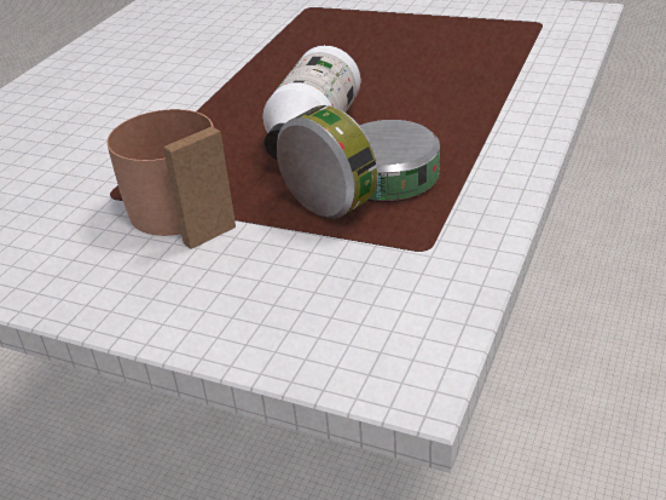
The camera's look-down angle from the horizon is 36°.
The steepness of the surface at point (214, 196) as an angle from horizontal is 90°.
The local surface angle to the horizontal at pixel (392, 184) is 90°.
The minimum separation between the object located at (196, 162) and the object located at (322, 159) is 5 centimeters.
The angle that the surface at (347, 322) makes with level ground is 0°.
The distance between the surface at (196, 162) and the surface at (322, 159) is 9 centimeters.
